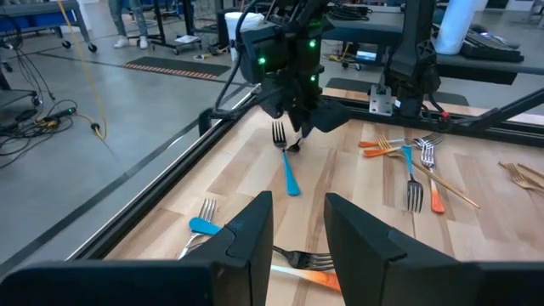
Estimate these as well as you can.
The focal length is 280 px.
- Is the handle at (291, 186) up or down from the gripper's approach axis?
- Down
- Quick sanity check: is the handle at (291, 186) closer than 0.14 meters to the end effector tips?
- No
